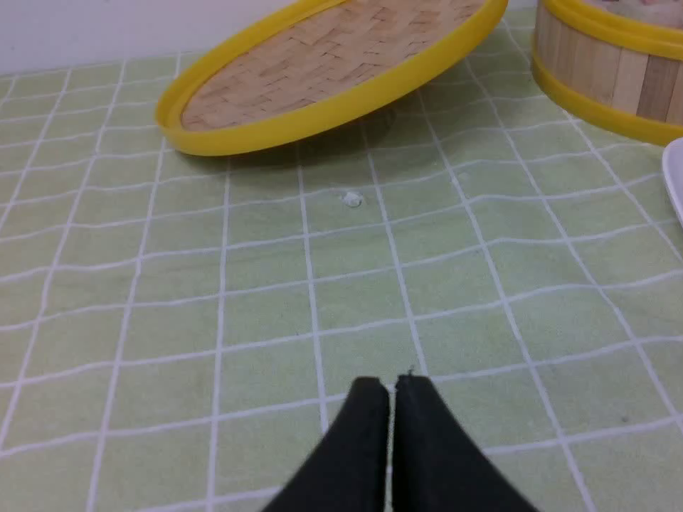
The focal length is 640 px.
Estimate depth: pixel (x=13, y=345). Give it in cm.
33.1 cm
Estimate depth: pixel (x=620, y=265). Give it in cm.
33.1 cm
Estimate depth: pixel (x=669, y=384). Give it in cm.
27.3 cm
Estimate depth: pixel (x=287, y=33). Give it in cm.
54.5 cm
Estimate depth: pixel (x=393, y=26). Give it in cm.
49.2 cm
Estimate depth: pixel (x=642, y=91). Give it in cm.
39.3 cm
